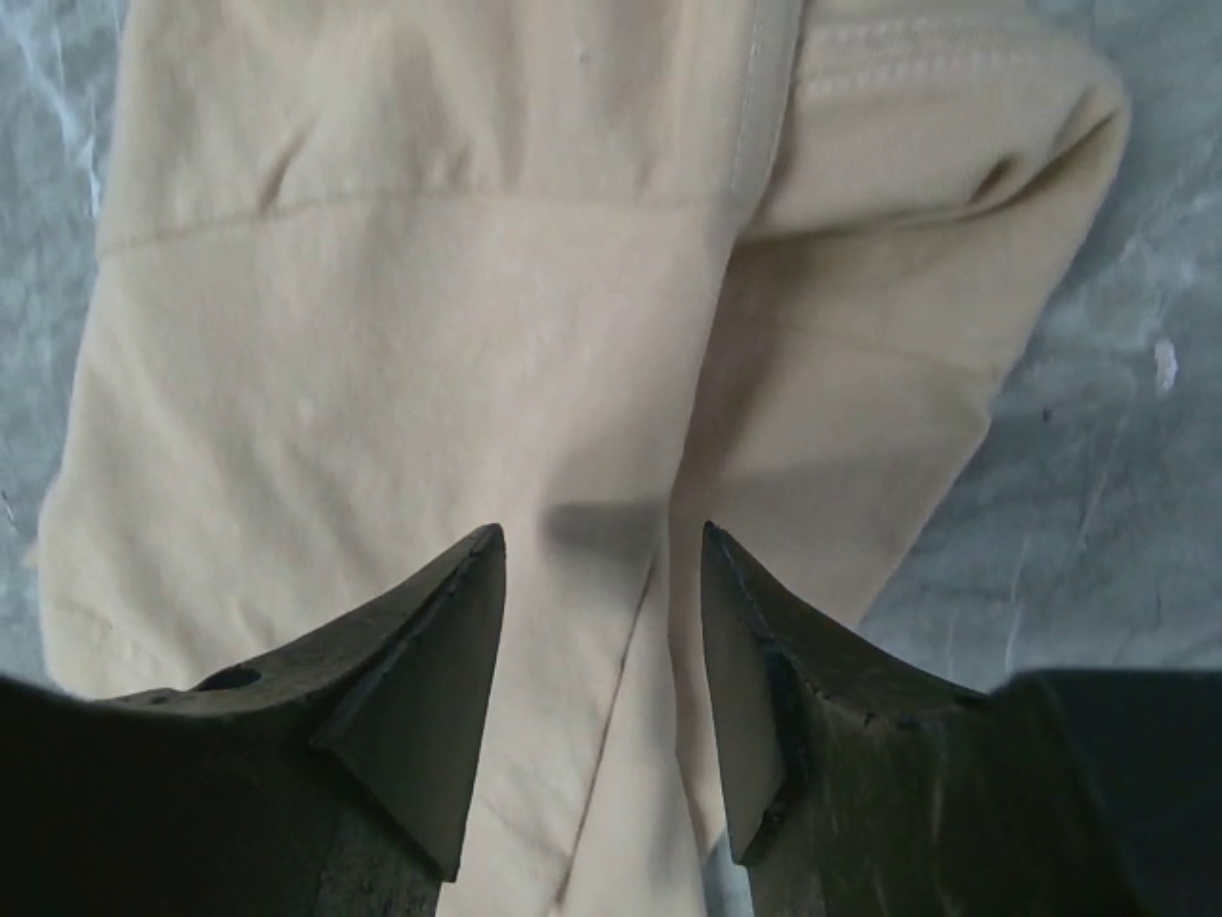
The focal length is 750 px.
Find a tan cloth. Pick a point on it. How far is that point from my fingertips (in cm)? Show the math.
Where the fingertips would meet: at (599, 548), depth ≈ 14.9 cm
Tan cloth: at (417, 300), depth ≈ 16.3 cm
Ahead = object depth − fingertip depth = 16.3 − 14.9 = 1.4 cm
Right of the fingertips ≈ -4.0 cm
Down from the fingertips ≈ -5.2 cm
Straight-line distance = √(ahead² + right² + down²) = √(1.4² + (-4.0)² + (-5.2)²) = 6.7 cm
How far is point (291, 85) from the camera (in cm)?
15.7
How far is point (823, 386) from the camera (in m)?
0.152
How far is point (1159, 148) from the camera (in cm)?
12.9
